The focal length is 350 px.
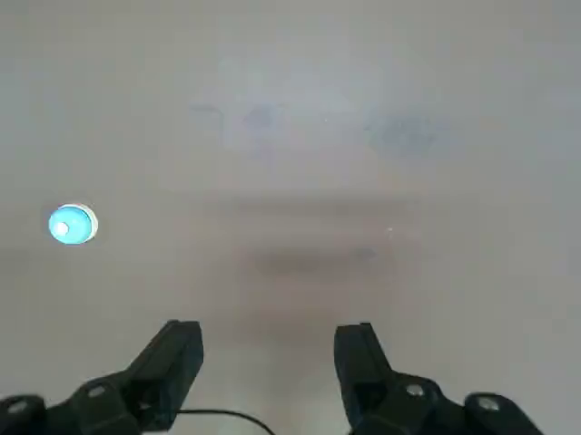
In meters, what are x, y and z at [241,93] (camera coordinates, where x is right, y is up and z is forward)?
(-0.075, 0.184, 0.503)

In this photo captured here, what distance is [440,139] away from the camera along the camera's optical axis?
51.3 centimetres

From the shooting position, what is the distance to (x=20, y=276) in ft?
1.88

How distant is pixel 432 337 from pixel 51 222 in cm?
63.0

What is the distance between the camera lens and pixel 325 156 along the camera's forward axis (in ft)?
1.71

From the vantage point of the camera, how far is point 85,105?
510mm

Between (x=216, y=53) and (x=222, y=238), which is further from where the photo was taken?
(x=222, y=238)

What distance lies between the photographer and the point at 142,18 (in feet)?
1.58

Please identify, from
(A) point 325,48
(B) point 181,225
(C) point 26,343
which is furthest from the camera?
(C) point 26,343

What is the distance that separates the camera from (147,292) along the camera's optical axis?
57.5cm

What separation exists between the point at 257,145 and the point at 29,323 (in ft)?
1.62

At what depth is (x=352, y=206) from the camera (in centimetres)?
53.8

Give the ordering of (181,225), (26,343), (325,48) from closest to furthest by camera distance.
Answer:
(325,48) → (181,225) → (26,343)

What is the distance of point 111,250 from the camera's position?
0.56 meters

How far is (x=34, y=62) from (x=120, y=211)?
23.9 centimetres

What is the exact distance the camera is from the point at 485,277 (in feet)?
1.84

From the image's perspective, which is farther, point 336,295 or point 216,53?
point 336,295

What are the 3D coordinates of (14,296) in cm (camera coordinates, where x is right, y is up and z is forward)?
(-46.4, -12.6, 58.0)

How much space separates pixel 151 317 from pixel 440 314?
0.48m

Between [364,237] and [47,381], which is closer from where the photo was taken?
[364,237]

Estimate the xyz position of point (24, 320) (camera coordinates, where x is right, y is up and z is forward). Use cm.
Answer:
(-45.6, -16.8, 59.0)

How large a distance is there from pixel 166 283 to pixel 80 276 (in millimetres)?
143

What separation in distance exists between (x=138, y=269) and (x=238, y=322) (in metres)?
0.18
